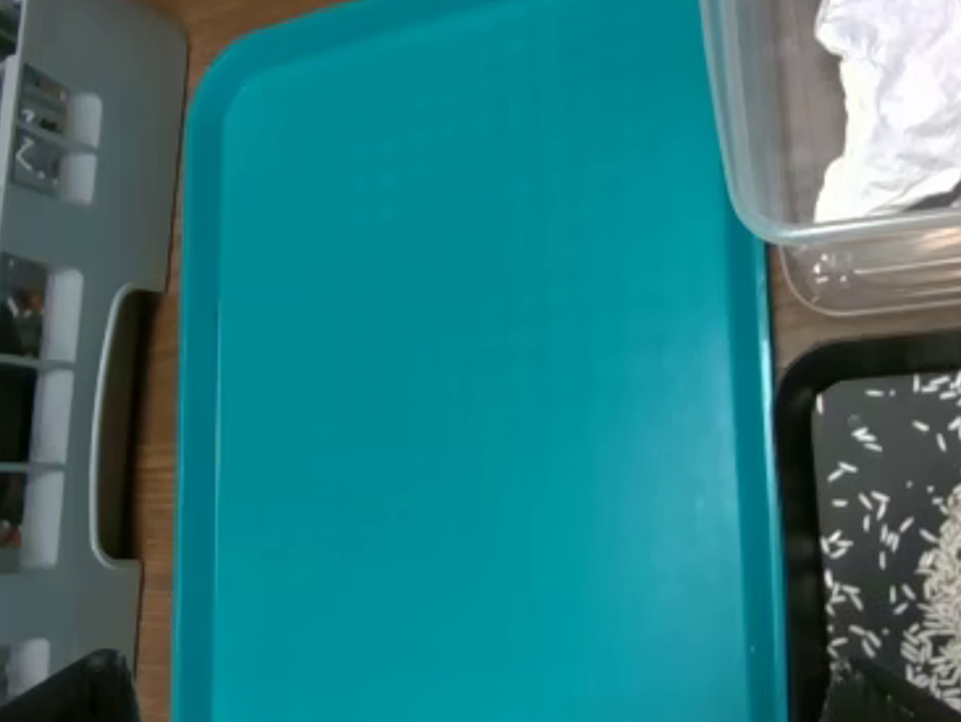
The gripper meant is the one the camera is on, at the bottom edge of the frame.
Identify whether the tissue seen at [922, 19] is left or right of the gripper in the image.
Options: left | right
right

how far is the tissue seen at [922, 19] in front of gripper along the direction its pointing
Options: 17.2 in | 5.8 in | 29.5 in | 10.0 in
10.0 in

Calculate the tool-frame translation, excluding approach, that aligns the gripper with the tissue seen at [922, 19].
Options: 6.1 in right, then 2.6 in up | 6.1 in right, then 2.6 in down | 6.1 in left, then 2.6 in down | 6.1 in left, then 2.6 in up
6.1 in right, then 2.6 in up

